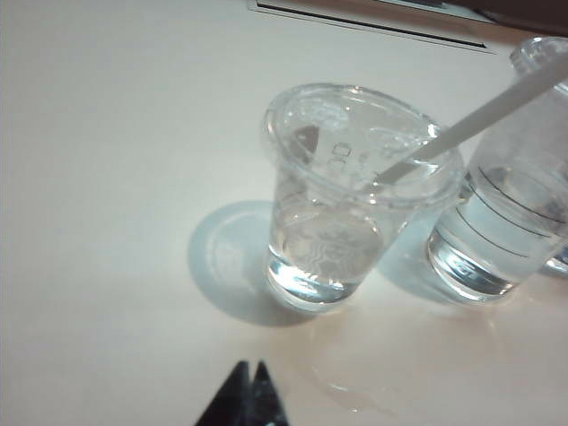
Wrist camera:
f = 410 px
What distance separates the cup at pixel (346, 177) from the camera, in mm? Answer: Approximately 205 millimetres.
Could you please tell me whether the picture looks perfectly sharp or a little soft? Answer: A little soft and hazy
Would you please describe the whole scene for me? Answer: A clear plastic cup holding some clear liquid stands on a pale surface, with a whitish stick-like object reaching into view from the right. Another clear container with dark lines around it and liquid inside stands to the right. A dark gripper tip shows at the bottom edge.
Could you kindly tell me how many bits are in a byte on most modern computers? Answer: Eight bits
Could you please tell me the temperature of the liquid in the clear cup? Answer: I can't tell from a photo
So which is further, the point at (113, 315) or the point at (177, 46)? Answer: The point at (177, 46).
